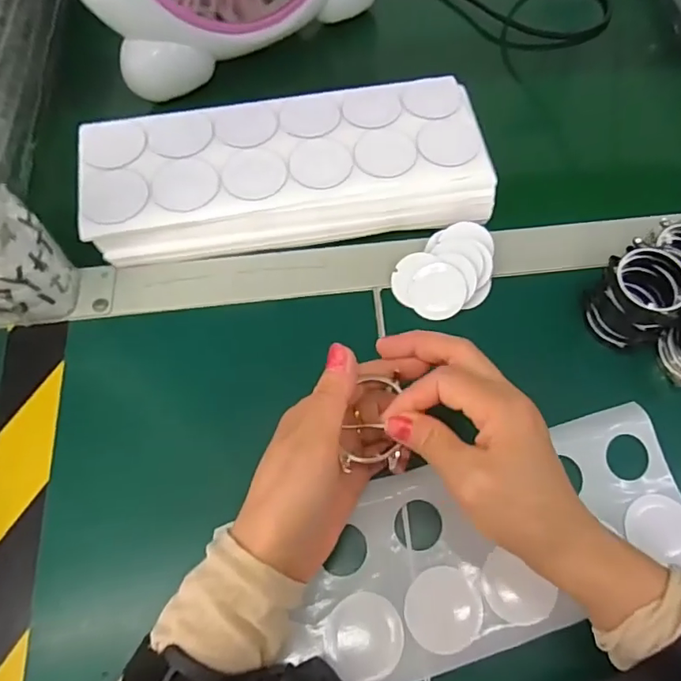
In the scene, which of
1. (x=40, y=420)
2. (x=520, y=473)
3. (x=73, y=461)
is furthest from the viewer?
(x=73, y=461)

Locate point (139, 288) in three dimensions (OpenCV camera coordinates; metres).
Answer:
(-0.141, -0.037, 0.401)

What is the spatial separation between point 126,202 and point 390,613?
1.003 ft

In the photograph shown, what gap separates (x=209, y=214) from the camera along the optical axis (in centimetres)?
36.7

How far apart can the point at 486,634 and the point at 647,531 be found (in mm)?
113

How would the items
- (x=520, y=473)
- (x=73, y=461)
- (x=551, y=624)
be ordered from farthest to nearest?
(x=73, y=461), (x=551, y=624), (x=520, y=473)

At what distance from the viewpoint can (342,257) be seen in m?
0.389

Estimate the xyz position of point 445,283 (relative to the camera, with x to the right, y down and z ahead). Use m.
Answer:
(0.076, -0.041, 0.368)

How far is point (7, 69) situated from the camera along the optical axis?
42.7cm

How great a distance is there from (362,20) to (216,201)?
0.303m

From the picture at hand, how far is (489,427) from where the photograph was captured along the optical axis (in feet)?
0.791

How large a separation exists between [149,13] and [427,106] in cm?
21.9

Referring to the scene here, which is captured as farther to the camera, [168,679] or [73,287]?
[73,287]

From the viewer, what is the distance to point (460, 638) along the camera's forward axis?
287 mm

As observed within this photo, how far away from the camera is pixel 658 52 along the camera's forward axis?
0.538 m

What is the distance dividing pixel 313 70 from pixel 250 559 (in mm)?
479

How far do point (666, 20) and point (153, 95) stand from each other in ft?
1.674

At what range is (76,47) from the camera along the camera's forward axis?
0.528 m

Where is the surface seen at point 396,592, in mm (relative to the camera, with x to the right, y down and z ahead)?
(34, 143, 300)

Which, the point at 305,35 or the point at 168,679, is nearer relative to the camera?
the point at 168,679

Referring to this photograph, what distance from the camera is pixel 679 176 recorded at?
1.808 ft

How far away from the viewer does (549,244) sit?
0.389 metres

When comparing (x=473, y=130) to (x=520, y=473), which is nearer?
(x=520, y=473)
